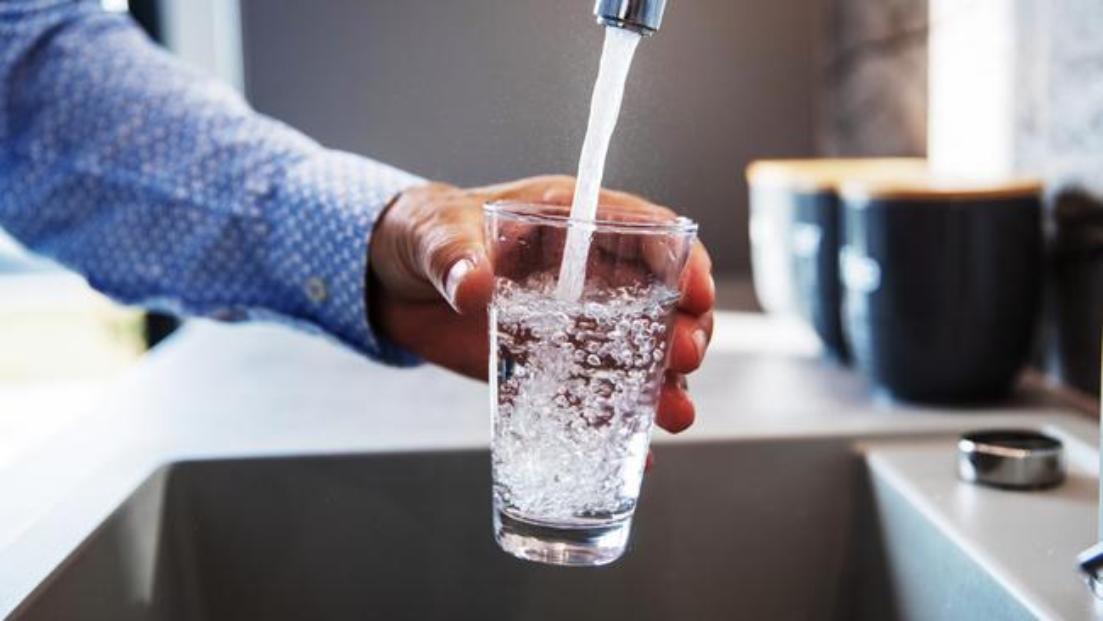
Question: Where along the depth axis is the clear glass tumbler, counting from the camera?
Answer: It's about 29.6 inches away.

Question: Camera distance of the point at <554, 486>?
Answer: About 30.5 inches from the camera.

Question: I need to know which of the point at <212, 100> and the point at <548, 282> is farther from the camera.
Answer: The point at <212, 100> is the more distant one.

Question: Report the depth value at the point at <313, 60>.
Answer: Somewhere near 36.9 inches.

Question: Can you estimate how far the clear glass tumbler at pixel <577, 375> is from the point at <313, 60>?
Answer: I get 10.5 inches.

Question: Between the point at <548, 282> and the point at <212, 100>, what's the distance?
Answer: That's roughly 17.1 inches.

